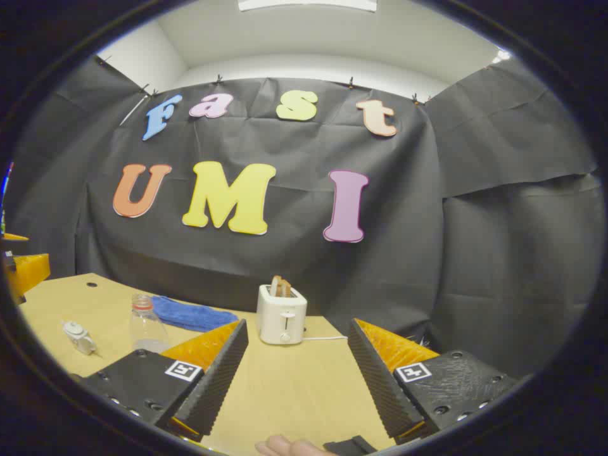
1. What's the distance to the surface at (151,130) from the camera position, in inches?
roughly 32.1 in
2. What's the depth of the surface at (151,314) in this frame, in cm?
roughly 20.2 cm
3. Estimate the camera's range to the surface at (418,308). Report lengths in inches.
roughly 24.2 in
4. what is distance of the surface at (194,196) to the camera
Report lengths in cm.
roughly 75.4 cm
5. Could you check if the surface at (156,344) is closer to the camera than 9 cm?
nope
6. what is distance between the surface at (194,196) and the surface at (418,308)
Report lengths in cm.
roughly 102.1 cm
